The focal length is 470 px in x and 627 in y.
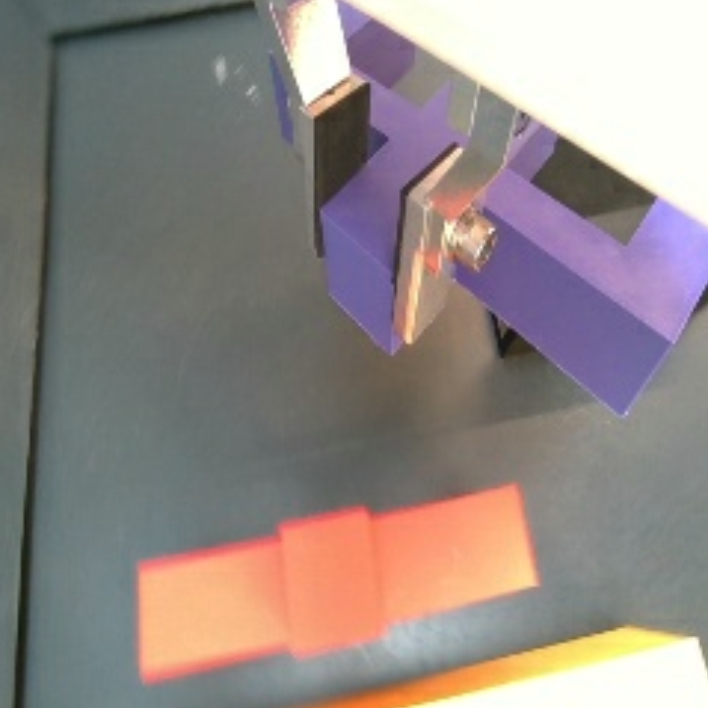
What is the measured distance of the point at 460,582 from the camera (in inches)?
7.17

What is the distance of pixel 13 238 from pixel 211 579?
21.3cm

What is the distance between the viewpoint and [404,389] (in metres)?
0.27

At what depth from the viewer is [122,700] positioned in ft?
0.75

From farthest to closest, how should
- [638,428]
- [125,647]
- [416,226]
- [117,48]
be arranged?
1. [117,48]
2. [638,428]
3. [125,647]
4. [416,226]

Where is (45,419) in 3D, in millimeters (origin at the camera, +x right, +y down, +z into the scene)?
(-182, 29, 267)

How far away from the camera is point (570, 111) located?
6.9 cm

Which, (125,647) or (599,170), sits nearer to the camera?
(125,647)

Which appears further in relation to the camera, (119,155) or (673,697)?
(119,155)

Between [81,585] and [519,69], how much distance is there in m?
0.27

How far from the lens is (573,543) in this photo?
25.0cm

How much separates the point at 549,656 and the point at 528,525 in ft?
0.17

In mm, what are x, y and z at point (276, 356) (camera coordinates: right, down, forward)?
(-46, 1, 277)

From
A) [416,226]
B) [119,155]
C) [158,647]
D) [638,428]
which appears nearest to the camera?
[416,226]

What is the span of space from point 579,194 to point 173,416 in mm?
264

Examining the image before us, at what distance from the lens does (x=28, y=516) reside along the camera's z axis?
0.829 ft

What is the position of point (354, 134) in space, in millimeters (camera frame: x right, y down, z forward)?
(0, -53, 149)

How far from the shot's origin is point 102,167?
312 mm

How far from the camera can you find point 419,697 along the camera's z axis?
0.639 ft

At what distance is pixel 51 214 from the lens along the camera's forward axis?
302 millimetres

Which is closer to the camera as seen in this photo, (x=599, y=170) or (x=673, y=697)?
(x=673, y=697)

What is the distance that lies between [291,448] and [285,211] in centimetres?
11.7

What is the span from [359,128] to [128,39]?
28.3 centimetres
